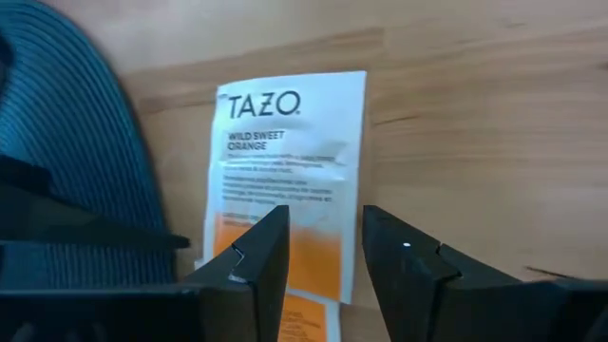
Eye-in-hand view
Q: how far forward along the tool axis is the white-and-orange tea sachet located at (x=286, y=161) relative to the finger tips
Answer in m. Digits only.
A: 0.019
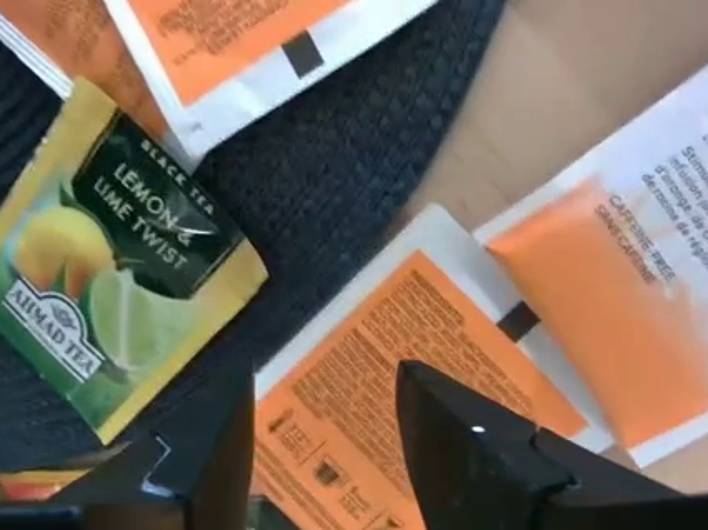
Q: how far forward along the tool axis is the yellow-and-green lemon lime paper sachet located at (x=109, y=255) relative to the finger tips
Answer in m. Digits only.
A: 0.039
